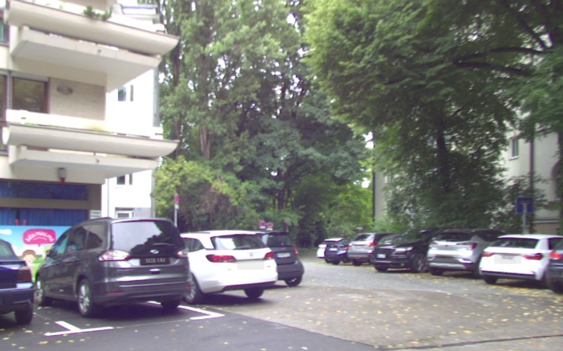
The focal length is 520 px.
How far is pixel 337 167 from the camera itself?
137ft

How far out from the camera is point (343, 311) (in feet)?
30.9

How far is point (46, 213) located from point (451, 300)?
1023 centimetres

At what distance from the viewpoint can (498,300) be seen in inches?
455

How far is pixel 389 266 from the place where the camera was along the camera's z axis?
19286 mm

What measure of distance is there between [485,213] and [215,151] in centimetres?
2351

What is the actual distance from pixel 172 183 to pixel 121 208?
4.01 meters

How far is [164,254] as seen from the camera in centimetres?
865

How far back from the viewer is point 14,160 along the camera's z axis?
12256 millimetres

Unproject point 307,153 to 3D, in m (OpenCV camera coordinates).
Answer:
(1.81, -1.63, 40.64)

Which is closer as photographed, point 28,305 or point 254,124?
point 28,305

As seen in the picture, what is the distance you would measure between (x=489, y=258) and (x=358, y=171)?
28.8 meters

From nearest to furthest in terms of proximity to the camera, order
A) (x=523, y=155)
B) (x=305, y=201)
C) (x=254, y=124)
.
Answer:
(x=523, y=155) < (x=254, y=124) < (x=305, y=201)

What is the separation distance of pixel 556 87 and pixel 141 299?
11819 mm

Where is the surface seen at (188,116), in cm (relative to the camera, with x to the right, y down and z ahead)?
(-639, -387, 3565)

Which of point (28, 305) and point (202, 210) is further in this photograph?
point (202, 210)

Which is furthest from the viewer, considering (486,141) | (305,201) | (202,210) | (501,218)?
(305,201)

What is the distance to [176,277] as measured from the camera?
341 inches

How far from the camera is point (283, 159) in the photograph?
39883 millimetres

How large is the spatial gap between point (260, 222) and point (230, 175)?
4568mm

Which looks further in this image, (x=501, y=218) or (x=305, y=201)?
(x=305, y=201)

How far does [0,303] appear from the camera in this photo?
280 inches

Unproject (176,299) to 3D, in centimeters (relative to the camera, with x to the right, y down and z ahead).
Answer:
(-185, 212, 895)
